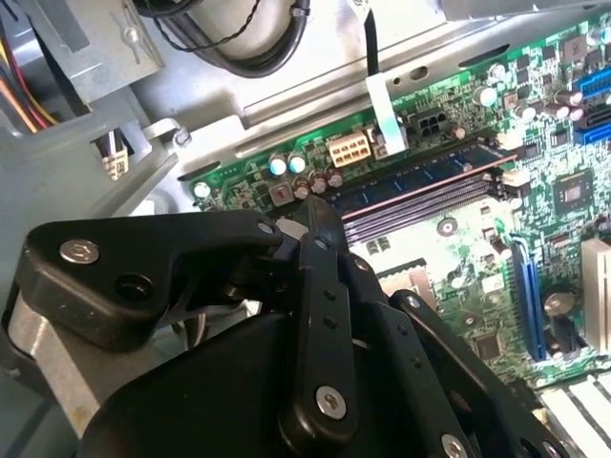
The camera's distance to the dark ram near [426, 175] comes out to 7 in.
Of the spot at pixel [19, 207] and the spot at pixel [224, 364], the camera is farther from the spot at pixel [19, 207].
The depth of the spot at pixel [581, 65] is 7 in.
